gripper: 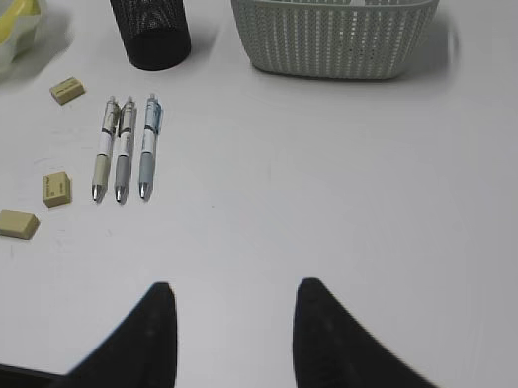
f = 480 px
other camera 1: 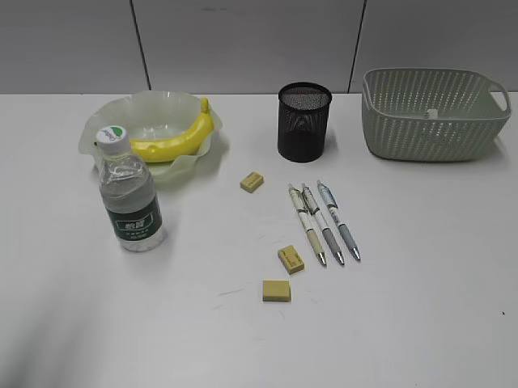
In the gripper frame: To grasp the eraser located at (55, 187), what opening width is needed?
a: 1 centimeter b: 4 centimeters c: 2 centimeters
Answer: c
